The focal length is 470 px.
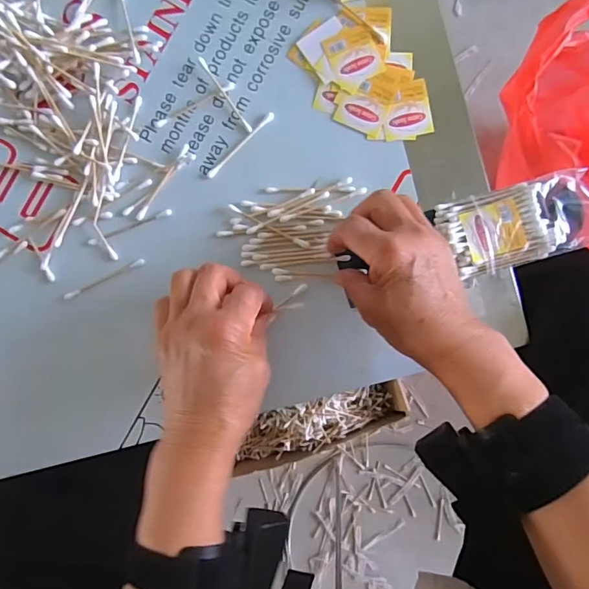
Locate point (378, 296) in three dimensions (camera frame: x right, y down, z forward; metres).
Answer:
(0.056, 0.002, 0.309)

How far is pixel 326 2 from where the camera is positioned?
38.6cm

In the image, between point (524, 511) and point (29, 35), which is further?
point (29, 35)

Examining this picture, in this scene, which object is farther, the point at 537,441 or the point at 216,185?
the point at 216,185

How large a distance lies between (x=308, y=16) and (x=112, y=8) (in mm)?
165

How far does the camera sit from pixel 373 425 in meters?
0.778

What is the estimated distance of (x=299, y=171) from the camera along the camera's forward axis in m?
0.391

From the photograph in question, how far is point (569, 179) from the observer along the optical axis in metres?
0.364

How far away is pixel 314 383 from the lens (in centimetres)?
38.2

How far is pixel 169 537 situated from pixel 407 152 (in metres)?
0.323

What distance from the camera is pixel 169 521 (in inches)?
11.34

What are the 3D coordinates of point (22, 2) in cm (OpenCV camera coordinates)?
(-22.0, -23.7, 39.3)

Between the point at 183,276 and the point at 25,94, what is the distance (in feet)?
0.719

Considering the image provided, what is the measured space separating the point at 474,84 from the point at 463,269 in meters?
0.605

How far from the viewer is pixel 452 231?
359 mm

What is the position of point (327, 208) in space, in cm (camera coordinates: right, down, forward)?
(2.8, -6.9, 38.1)

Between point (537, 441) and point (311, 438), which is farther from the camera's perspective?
point (311, 438)

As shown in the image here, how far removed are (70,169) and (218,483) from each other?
0.281m

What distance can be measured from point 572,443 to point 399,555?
0.647m

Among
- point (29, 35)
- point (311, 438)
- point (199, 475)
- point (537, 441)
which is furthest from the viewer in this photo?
point (311, 438)

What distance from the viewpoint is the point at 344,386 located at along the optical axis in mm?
382

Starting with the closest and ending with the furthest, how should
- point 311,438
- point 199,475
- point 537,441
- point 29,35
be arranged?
point 537,441
point 199,475
point 29,35
point 311,438

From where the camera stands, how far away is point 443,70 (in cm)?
37.7
